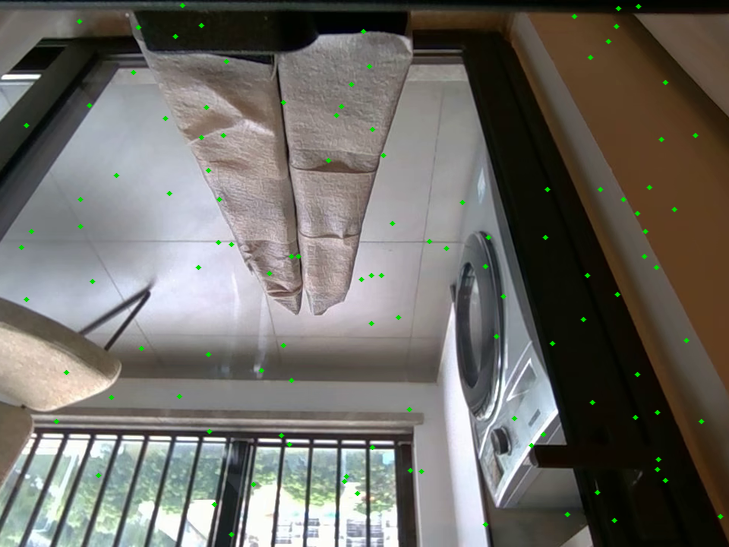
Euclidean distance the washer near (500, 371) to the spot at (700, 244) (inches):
21.9
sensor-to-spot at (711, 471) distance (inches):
20.2
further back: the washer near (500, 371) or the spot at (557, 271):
washer near (500, 371)
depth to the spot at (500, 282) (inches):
43.7
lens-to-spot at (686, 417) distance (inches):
21.6
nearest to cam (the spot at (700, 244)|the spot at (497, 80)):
spot at (700, 244)
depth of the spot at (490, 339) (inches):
44.6
